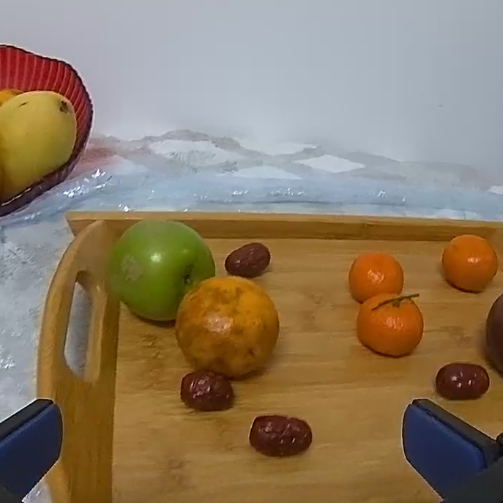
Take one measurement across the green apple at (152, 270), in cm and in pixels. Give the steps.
Physical size ≈ 5.7 cm
Opposite edges: (123, 303), (192, 228)
Apparent size = sqrt((192 - 123)^2 + (303 - 228)^2) = 102 px
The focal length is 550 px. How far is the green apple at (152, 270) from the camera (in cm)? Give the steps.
Depth = focal length * physical size / apparent size = 550 * 5.7 / 102 = 30.7 cm
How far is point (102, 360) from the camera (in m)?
0.281
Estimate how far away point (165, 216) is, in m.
0.396
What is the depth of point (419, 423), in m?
0.125
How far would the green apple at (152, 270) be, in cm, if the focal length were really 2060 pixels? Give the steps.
Depth = focal length * physical size / apparent size = 2060 * 5.7 / 102 = 115.1 cm
